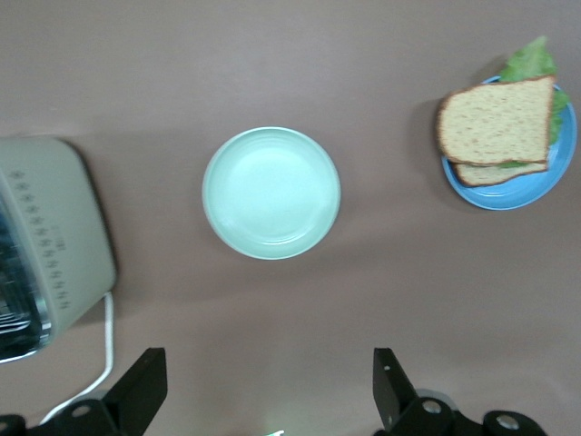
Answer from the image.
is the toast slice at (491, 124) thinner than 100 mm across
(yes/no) No
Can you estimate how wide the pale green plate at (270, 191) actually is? 203 mm
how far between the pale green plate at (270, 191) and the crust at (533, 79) 396 mm
